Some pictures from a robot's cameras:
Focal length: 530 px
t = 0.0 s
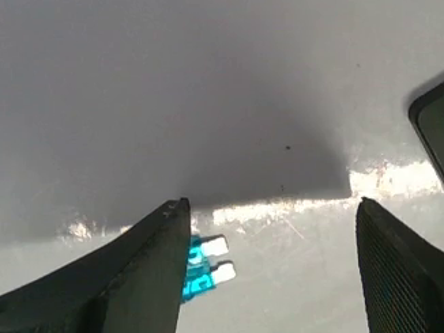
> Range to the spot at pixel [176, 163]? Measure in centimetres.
About 14.8 cm from the camera.
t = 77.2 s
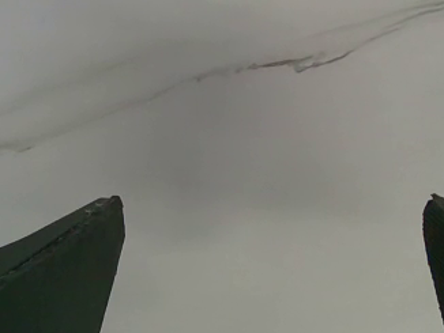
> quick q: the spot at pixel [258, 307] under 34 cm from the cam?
Yes.
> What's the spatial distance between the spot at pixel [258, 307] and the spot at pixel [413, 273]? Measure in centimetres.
About 7.5 cm apart.
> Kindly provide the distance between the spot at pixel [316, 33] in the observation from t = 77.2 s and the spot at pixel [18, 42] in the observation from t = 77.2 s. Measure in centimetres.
Looks like 14.2 cm.
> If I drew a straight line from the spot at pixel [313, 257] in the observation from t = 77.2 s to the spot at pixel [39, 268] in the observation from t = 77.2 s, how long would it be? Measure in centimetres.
Close to 16.1 cm.
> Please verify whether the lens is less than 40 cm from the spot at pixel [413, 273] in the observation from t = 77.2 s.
Yes.
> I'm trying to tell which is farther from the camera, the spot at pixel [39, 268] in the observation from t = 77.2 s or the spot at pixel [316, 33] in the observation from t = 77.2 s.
The spot at pixel [316, 33] in the observation from t = 77.2 s is farther.
